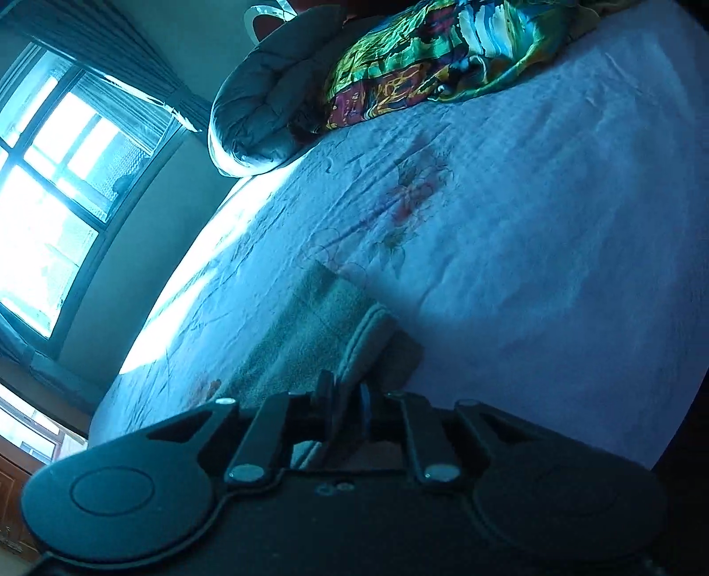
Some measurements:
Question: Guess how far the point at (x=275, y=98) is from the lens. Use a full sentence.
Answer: The point at (x=275, y=98) is at a depth of 640 millimeters.

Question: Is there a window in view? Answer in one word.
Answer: Yes

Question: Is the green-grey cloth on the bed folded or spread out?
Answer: The green-grey cloth is folded.

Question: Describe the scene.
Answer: A tilted view shows a bed covered with a pale sheet that has a floral design, with a green-grey cloth lying on it. A puffy grey item and a colourful patterned fabric sit at the far side of the bed. Bright light comes through a window on the left, and a dark gripper fills the bottom of the view.

